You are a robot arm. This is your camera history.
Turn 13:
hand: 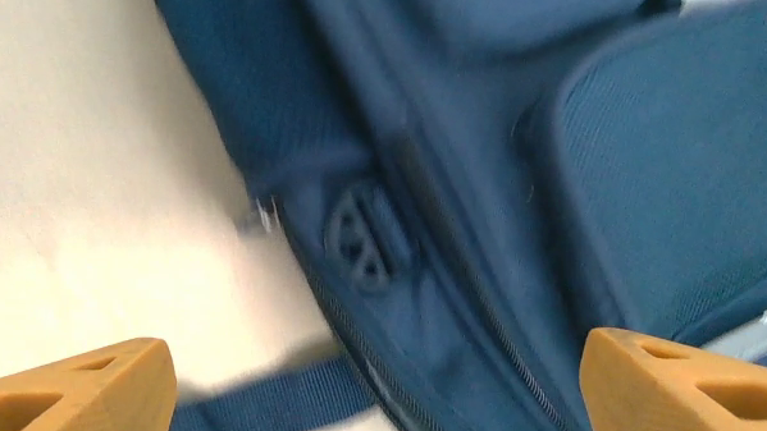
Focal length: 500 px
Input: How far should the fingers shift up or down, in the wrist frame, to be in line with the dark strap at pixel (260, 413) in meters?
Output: down 0.071
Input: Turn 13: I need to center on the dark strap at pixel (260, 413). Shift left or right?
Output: left
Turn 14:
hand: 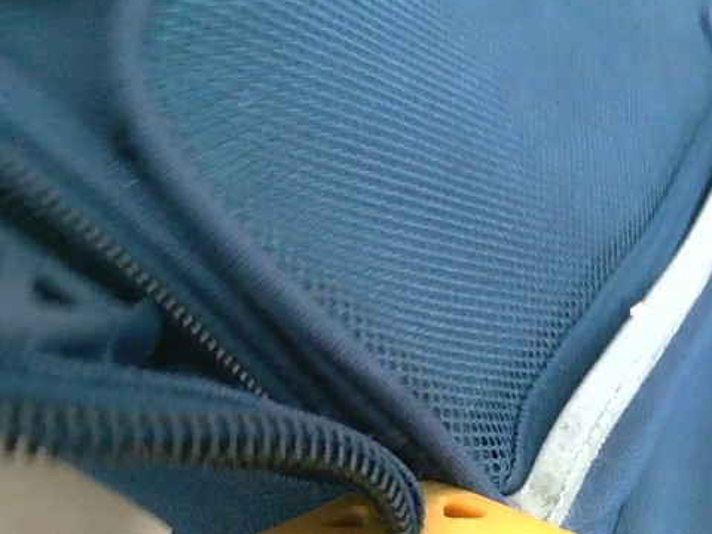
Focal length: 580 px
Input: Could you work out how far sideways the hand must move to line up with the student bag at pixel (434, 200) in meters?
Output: right 0.006
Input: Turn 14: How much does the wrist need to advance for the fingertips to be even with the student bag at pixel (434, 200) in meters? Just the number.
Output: 0.036
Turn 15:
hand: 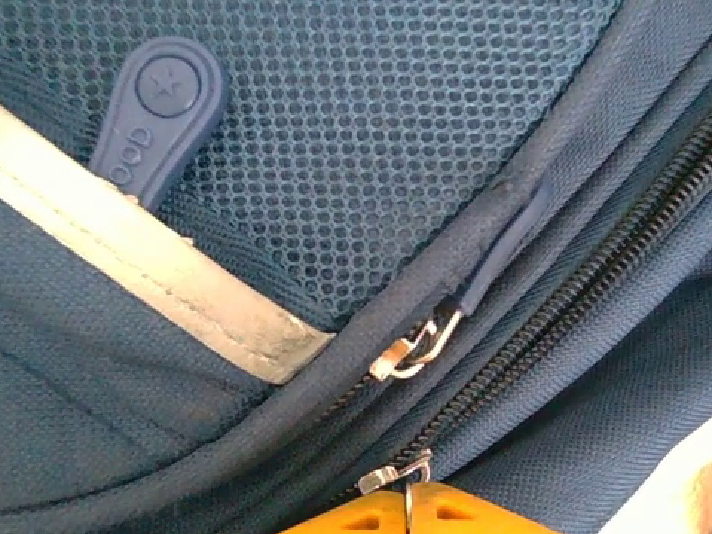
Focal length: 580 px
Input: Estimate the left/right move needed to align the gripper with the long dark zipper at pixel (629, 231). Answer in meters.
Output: right 0.039
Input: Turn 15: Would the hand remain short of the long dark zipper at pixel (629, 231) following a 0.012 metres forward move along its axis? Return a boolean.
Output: True
